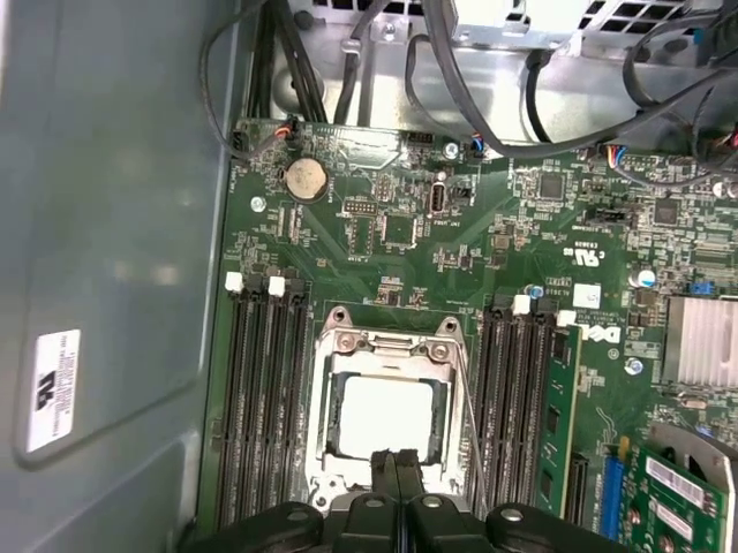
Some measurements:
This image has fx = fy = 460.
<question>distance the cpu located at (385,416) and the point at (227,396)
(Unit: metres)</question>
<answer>Roughly 0.078 meters.</answer>
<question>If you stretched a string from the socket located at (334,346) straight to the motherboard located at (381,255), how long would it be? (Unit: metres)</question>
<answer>Roughly 0.051 meters.</answer>
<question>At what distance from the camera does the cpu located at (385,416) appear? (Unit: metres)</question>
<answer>Roughly 0.220 meters.</answer>
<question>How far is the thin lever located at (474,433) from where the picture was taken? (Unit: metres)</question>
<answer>Roughly 0.219 meters.</answer>
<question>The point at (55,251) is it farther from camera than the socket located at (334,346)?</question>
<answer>No.</answer>
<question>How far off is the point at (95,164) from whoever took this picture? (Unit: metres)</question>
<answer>Roughly 0.131 meters.</answer>
